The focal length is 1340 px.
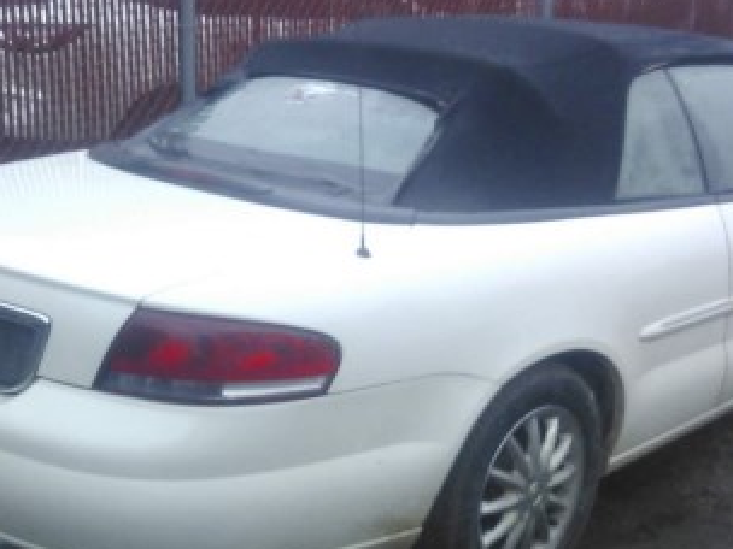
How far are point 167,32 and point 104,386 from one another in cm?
421

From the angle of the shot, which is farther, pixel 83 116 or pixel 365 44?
pixel 83 116

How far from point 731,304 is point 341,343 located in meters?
1.74

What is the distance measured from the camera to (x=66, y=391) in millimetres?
2994

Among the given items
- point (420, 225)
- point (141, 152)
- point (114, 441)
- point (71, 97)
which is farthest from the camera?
point (71, 97)

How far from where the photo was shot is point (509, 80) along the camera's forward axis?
382 centimetres

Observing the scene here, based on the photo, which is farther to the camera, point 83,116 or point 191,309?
point 83,116

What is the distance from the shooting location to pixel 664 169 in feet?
13.7

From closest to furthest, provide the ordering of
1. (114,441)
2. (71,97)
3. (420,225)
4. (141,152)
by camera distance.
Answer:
1. (114,441)
2. (420,225)
3. (141,152)
4. (71,97)

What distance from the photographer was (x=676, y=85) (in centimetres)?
437

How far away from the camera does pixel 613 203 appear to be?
155 inches

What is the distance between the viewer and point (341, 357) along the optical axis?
3019 millimetres

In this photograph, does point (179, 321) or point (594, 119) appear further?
point (594, 119)

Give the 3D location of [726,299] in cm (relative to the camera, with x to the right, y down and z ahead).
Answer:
(112, 8, 425)

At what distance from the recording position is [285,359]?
117 inches

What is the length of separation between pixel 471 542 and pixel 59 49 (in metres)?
3.82

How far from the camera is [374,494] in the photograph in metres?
3.15

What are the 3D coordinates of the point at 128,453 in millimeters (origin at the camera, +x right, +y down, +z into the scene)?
(-517, 391, 2887)

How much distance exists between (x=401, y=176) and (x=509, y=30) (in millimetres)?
935

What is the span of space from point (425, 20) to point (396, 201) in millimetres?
1368

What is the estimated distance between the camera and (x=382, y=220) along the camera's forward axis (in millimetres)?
3407

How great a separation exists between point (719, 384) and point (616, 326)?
2.47ft

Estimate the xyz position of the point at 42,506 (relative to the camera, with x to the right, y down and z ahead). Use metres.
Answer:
(-0.73, 0.53, 2.99)
